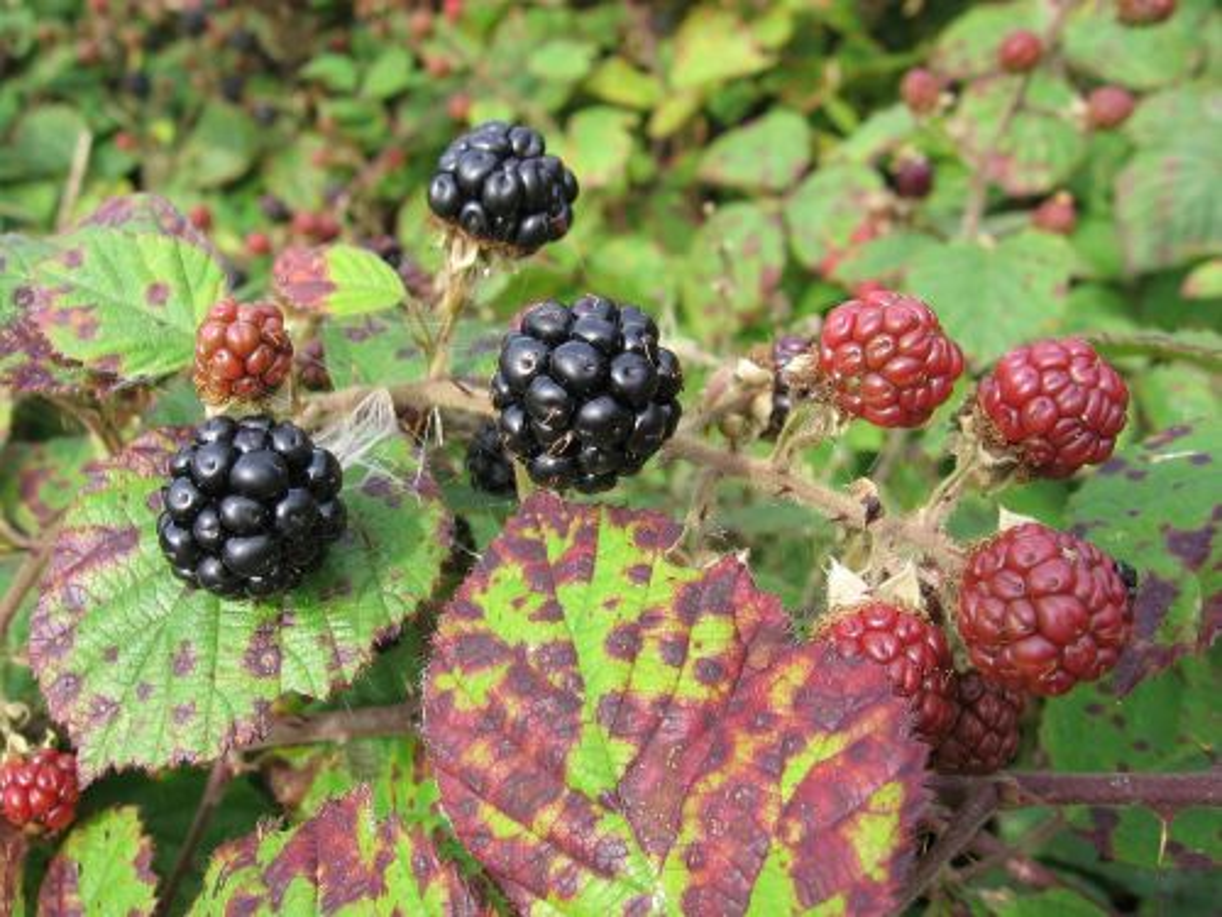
**With the gripper opened to 2 cm, will the green leaf near [211, 644] fit between the fingers? Write 1 for yes and 0 for no.**
0

**Can you estimate how wide the ripe black blackberry near [585, 392] actually is? Answer in centimeters.**
1.9

**Judging by the image, how wide do you think the unripe red blackberry near [1042, 610] is? Answer in centimeters.**
1.7

